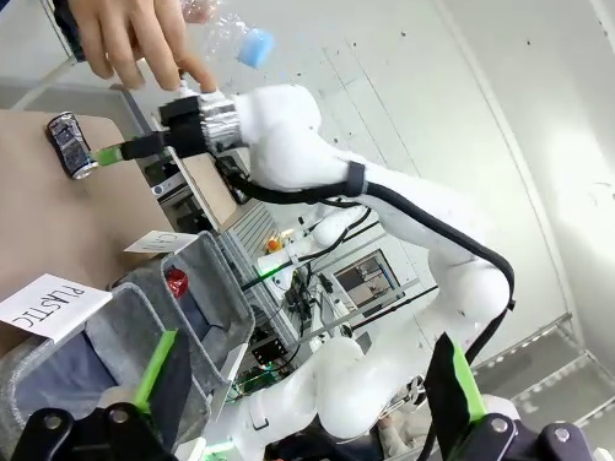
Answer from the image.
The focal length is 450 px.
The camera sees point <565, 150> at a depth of 101.4 inches.
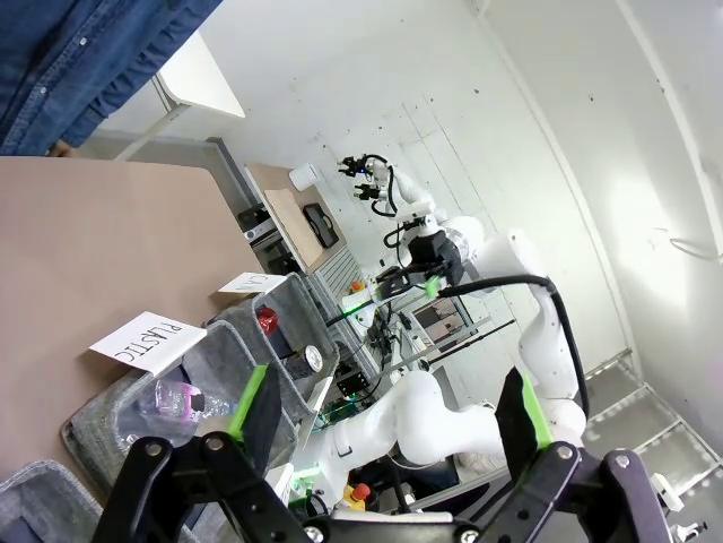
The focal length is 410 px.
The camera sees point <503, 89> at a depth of 119.3 inches.
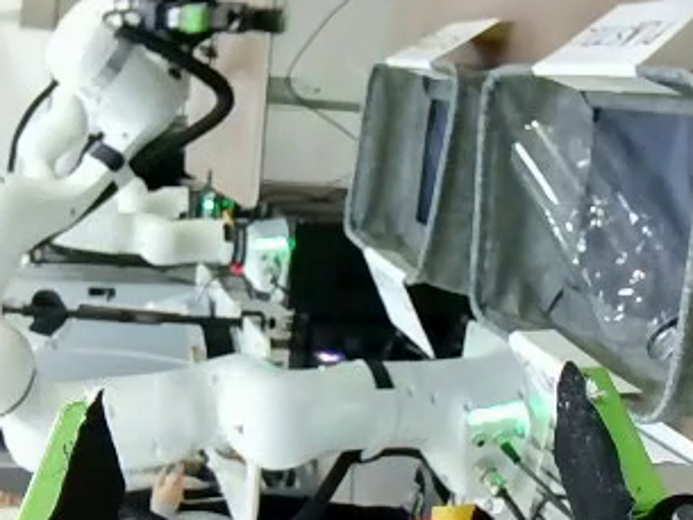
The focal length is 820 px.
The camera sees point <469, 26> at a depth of 34.3 inches.
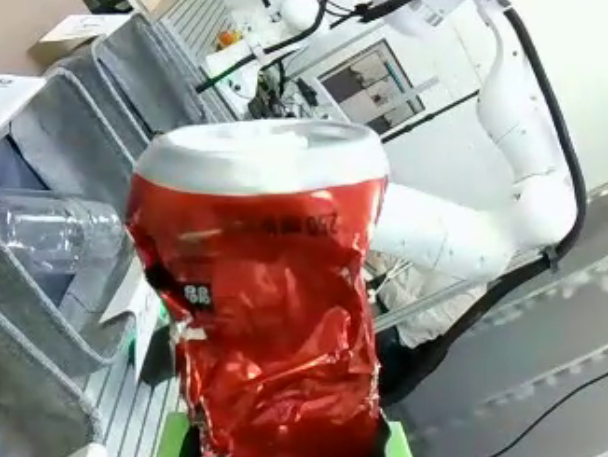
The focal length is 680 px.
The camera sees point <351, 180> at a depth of 5.0 inches.
